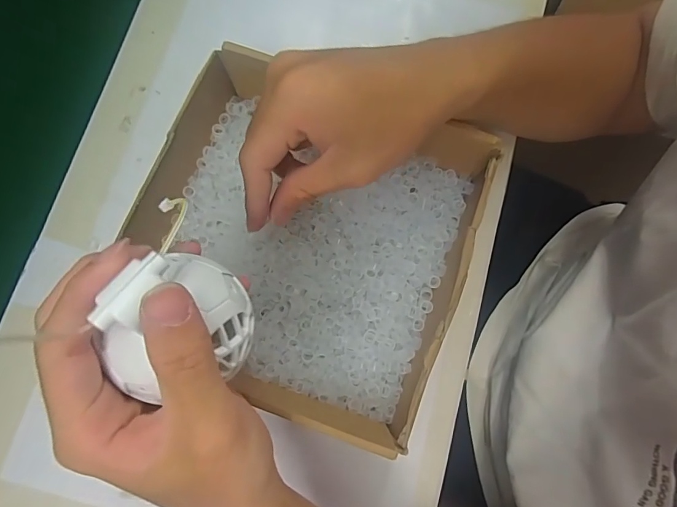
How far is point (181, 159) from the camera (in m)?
0.253
